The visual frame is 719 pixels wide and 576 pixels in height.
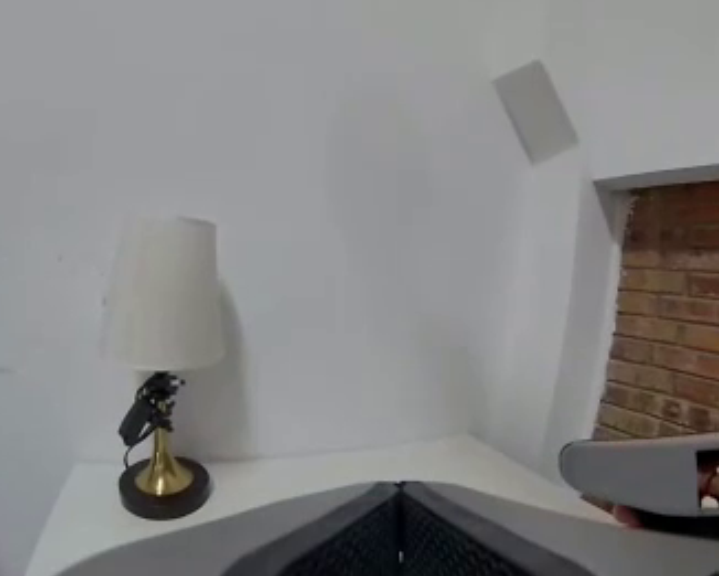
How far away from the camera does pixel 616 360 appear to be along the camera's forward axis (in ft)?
2.337

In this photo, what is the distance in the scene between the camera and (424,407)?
702 mm

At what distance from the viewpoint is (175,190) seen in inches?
19.46

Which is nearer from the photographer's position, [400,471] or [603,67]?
[400,471]

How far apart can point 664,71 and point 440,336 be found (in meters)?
0.844

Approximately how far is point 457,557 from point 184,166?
58.9 cm

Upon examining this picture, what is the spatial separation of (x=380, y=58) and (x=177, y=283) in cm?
59.1

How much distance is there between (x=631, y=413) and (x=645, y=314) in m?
0.261

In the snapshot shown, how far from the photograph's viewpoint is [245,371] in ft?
1.798

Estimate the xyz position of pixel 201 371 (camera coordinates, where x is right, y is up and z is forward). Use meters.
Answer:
(-0.261, -0.134, 0.518)

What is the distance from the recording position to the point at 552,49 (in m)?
0.637

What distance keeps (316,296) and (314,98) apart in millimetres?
366

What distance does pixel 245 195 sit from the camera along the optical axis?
539 millimetres

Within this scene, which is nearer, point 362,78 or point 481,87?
point 362,78

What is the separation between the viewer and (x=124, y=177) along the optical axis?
461 mm

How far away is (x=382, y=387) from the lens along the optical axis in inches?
25.87

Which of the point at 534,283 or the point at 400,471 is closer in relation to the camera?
the point at 400,471

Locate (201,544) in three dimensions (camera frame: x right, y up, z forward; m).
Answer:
(-0.038, -0.058, 0.062)

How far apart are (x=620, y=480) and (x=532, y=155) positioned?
0.911 m

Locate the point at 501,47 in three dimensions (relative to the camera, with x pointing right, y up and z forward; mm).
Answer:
(354, 644, 727)

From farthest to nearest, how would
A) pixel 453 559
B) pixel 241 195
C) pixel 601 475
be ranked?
1. pixel 241 195
2. pixel 601 475
3. pixel 453 559

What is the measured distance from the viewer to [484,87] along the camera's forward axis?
0.745m

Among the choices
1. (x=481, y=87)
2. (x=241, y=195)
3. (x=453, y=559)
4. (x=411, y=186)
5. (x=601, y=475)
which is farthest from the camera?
(x=481, y=87)
